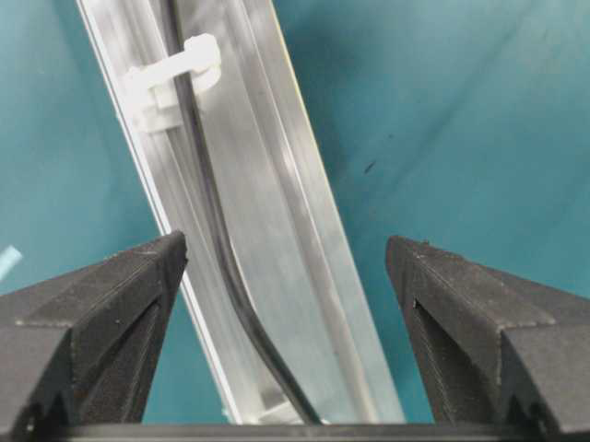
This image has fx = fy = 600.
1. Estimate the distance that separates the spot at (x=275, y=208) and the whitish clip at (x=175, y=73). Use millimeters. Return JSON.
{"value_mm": 68}
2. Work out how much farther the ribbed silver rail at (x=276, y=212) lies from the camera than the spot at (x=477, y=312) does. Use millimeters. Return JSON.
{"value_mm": 120}
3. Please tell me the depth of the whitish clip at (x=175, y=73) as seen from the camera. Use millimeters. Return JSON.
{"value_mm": 159}
